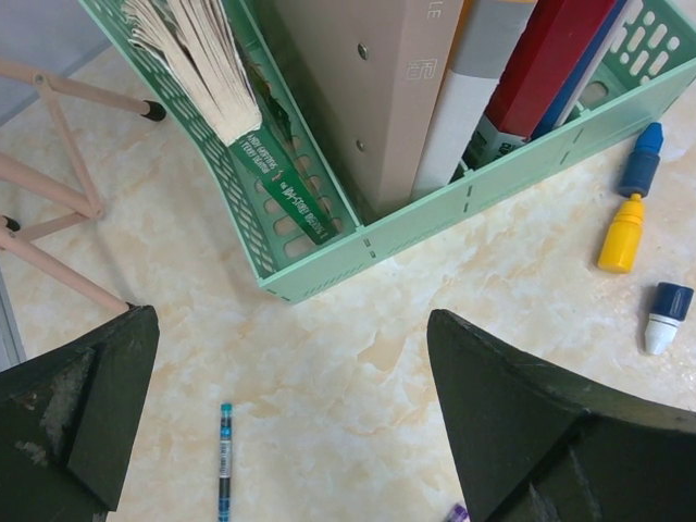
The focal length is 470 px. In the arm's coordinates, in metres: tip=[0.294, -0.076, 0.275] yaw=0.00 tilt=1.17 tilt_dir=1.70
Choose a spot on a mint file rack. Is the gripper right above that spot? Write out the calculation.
Mint file rack: at (659, 54)
Going straight down, the gripper lands at: (382, 369)
Gap right in the image ≈ 0.211 m
Gap up in the image ≈ 0.206 m
Image right, in the arm's axes = (cos(yaw), sin(yaw)) = (cos(0.00), sin(0.00)) = (1.000, 0.000)
Image up, in the arm's axes = (-sin(yaw), cos(yaw)) = (0.000, 1.000)
Move = gap right × image right + gap up × image up = 0.211 × (1.000, 0.000) + 0.206 × (0.000, 1.000) = (0.211, 0.206) m
Goal = tip + move = (0.294, -0.076) + (0.211, 0.206) = (0.505, 0.130) m
Distance to move = √(0.211² + 0.206²) = 0.295 m
Lined up (within 0.02 m)? 0.295 ≥ 0.02, so no
